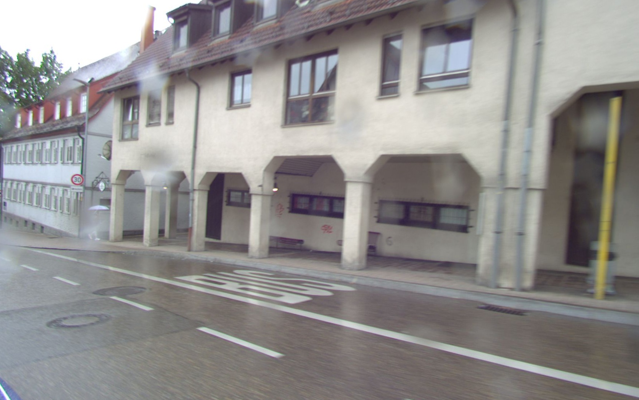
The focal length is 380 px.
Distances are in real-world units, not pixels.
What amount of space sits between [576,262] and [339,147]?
6.31m

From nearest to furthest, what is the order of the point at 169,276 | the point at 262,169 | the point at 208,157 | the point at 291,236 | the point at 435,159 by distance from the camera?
the point at 435,159 < the point at 262,169 < the point at 208,157 < the point at 291,236 < the point at 169,276

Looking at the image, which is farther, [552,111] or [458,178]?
[458,178]

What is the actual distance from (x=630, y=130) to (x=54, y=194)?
28.7 m

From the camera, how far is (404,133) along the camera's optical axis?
29.3ft

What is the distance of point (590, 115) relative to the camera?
929 centimetres

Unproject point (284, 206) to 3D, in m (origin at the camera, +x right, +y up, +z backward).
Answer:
(-1.39, -0.25, -15.32)

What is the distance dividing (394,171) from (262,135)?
172 inches

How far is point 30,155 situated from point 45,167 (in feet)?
12.4

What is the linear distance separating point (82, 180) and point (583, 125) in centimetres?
2169

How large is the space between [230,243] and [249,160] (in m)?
6.39

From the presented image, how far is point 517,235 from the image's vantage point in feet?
24.5

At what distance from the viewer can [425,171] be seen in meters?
11.8

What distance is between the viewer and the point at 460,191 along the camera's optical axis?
436 inches

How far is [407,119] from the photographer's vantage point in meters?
8.91

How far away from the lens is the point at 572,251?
9372 millimetres

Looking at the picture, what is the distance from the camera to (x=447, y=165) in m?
11.3

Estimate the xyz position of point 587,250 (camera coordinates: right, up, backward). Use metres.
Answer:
(6.29, -1.15, -9.18)

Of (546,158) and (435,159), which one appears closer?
(546,158)

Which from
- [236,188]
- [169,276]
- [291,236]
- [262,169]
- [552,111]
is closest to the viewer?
[552,111]

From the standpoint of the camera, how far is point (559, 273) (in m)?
9.13

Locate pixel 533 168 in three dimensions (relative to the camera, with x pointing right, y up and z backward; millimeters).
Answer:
(4011, 567, -7326)

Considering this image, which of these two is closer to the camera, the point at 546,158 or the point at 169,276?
the point at 546,158
